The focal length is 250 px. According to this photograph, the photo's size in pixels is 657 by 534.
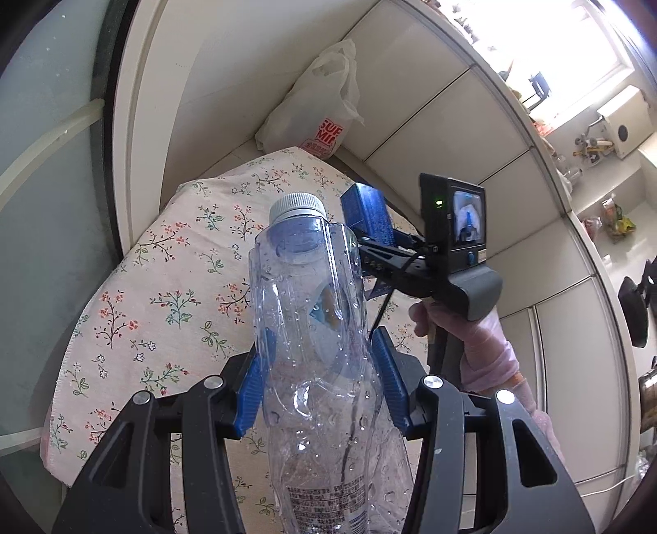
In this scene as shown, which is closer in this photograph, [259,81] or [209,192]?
[209,192]

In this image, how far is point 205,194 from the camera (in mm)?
319

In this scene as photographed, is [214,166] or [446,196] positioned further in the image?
[214,166]

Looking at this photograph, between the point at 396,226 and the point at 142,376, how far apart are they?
56.9 cm

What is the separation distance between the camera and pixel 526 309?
2.607 feet

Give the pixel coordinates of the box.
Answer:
(368,214)

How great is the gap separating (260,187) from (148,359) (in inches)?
11.91

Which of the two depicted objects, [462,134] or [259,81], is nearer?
[259,81]

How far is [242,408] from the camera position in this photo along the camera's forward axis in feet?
0.231

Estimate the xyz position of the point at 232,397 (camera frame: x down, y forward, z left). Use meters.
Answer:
(0.042, 0.073, 0.030)

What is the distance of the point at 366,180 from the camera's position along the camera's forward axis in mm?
1084

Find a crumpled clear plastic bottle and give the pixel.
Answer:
[316,329]

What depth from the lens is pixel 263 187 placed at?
1.282 ft

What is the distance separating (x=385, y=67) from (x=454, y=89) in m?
0.264

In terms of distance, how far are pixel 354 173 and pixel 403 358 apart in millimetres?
1089

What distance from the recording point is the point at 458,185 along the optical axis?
0.563 feet

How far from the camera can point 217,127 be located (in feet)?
1.659

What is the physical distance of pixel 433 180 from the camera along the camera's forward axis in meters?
0.173

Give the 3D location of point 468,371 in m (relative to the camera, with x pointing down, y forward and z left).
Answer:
(0.099, 0.207, -0.144)
